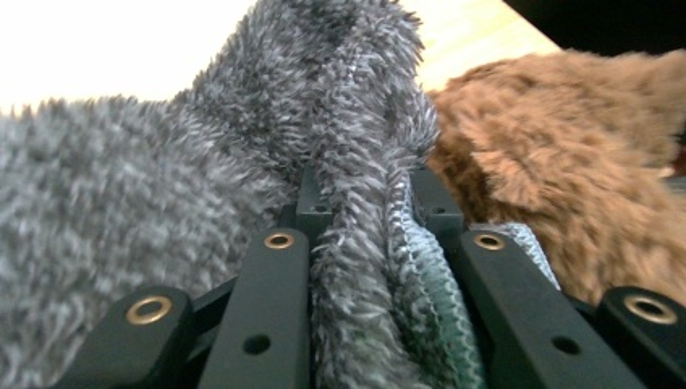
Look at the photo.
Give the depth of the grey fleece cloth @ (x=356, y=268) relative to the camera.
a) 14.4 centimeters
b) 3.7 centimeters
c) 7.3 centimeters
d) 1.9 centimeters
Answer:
c
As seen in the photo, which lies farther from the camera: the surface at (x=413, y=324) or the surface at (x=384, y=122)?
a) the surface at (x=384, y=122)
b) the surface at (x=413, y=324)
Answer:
a
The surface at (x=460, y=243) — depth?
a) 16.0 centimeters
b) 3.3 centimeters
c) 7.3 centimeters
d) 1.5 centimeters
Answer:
c
